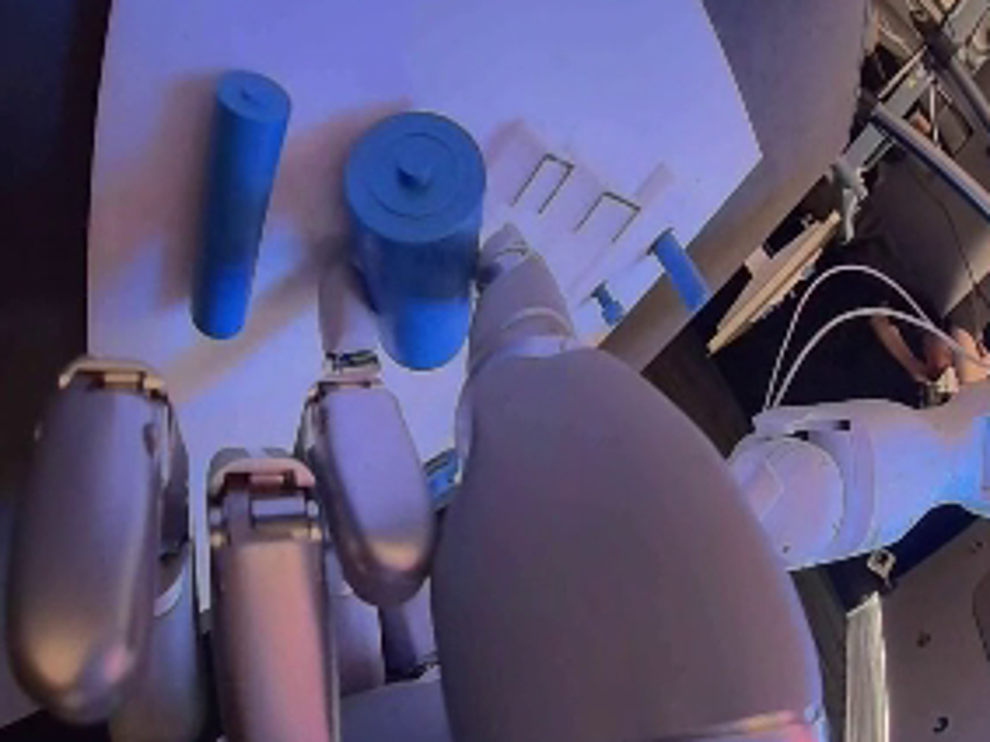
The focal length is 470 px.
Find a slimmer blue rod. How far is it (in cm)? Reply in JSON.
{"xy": [236, 194], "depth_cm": 8.2}
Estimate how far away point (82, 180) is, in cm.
7.2
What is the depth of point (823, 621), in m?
2.035
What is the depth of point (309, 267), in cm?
13.1
